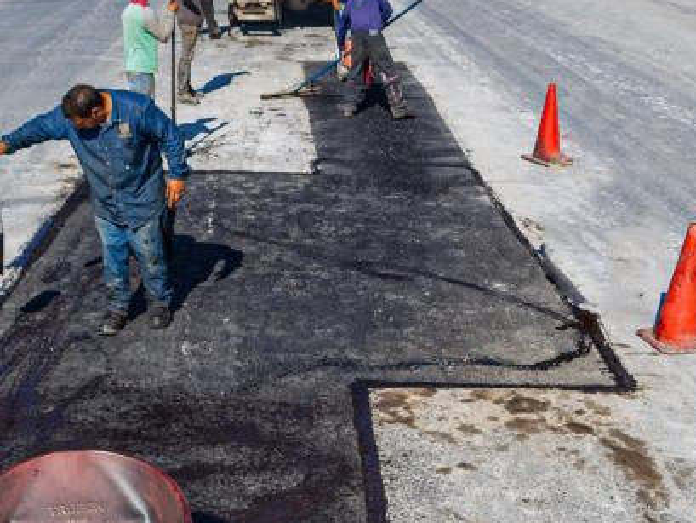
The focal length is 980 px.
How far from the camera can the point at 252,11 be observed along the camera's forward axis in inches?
712

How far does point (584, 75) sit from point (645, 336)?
9040mm

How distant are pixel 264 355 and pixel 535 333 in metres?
1.74

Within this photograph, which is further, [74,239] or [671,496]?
[74,239]

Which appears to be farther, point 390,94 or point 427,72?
point 427,72

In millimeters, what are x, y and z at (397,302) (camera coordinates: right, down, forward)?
(325, 277, 6743)

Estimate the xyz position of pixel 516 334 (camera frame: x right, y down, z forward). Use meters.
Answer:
(1.04, 0.46, 6.35)

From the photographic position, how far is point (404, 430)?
17.0ft

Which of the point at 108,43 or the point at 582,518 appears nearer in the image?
the point at 582,518

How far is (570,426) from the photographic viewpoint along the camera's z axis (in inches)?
210

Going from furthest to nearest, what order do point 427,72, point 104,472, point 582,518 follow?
1. point 427,72
2. point 582,518
3. point 104,472

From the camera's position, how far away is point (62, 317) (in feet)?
20.6

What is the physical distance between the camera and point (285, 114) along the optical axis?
39.5ft

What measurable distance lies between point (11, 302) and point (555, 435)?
362 cm

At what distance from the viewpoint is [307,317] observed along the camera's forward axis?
6.47m

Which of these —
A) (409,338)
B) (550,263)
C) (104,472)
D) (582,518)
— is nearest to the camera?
(104,472)

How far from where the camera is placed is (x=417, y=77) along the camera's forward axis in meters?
14.4

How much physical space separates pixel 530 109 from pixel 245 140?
12.7 ft

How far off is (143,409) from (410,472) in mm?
1480

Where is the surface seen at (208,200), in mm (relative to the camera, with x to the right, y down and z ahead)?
(-1255, -551, 8702)

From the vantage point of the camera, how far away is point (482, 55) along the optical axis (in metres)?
16.2

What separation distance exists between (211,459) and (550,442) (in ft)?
5.69

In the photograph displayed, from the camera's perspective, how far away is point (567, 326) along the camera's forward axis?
653cm
